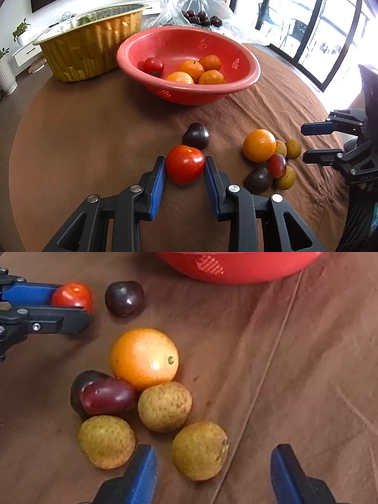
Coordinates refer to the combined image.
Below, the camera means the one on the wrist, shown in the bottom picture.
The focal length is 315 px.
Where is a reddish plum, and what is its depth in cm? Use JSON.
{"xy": [107, 396], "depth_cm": 14.7}
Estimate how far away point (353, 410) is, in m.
0.154
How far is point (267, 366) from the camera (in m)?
0.178
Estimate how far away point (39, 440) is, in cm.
16.9
